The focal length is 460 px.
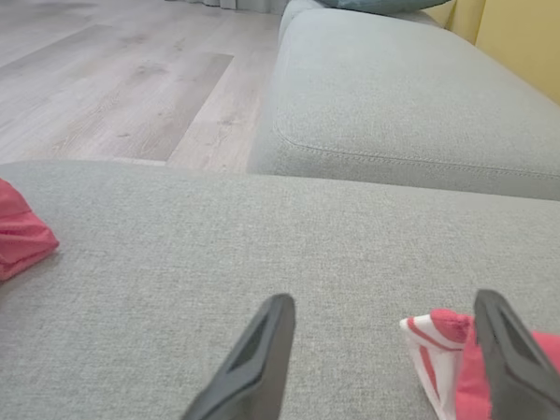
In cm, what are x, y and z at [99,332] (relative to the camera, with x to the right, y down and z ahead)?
(-8.5, 5.9, 23.4)

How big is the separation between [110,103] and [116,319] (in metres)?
1.518

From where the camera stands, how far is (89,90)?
1.732 m

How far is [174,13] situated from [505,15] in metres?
2.356

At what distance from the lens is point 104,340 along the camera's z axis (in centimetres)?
23.0

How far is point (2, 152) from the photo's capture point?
1.276 meters

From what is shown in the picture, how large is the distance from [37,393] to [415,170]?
468 mm

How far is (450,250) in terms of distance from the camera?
0.979ft

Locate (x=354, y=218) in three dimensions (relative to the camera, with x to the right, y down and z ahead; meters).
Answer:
(0.056, 0.006, 0.341)

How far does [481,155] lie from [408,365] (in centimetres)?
44.1

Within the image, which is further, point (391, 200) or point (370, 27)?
point (370, 27)

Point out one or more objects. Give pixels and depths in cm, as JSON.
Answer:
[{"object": "wooden floor", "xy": [18, 69], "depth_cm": 186.6}]

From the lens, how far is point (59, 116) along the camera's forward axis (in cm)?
151.5

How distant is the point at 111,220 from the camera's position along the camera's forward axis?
331 mm

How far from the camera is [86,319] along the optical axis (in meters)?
0.243

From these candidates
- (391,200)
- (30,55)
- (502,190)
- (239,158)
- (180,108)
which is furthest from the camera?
(30,55)

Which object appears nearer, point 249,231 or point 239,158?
point 249,231

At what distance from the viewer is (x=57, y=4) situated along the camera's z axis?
3000 mm
